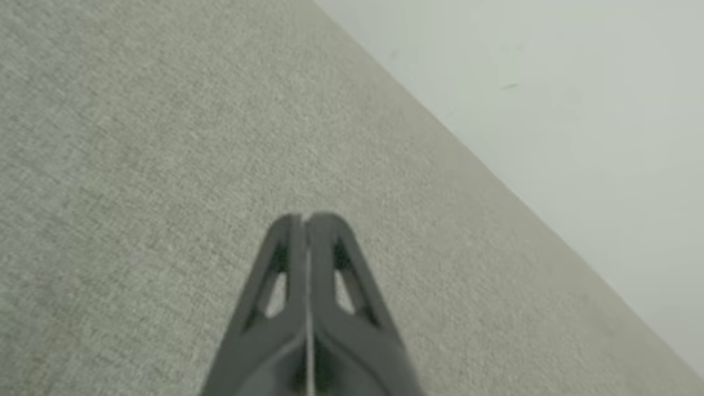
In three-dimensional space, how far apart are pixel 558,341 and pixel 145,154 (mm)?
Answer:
237 mm or so.
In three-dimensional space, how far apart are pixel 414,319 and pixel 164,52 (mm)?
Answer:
137 mm or so.
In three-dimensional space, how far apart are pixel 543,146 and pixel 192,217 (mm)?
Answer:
563 mm or so.
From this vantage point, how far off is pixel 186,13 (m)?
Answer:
Close to 0.241 m.
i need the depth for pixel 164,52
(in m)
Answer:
I'd say 0.219 m.
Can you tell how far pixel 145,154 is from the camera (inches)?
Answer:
The depth is 7.4 in.
